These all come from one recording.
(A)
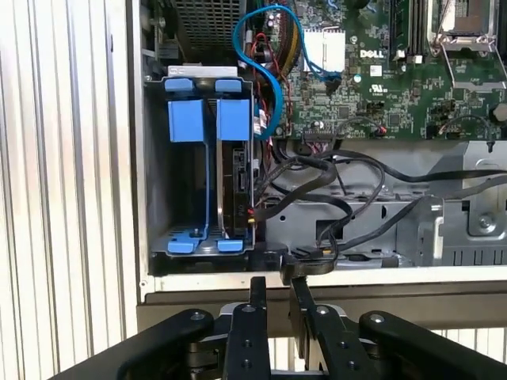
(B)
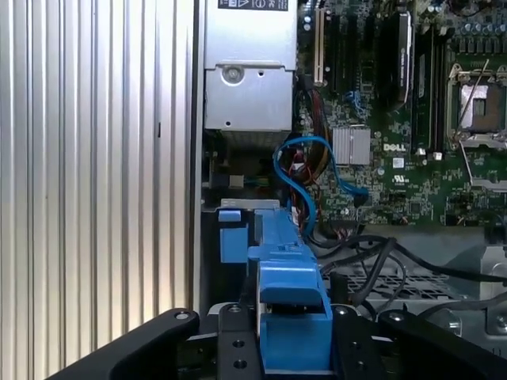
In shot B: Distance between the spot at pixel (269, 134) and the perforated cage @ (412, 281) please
252 millimetres

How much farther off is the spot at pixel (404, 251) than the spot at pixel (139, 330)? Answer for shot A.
69 millimetres

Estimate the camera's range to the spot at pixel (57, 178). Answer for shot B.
385 millimetres

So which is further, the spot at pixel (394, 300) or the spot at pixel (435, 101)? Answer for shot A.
The spot at pixel (435, 101)

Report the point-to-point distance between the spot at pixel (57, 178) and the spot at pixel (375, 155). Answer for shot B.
388 millimetres

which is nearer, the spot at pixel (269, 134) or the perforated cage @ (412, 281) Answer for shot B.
The spot at pixel (269, 134)

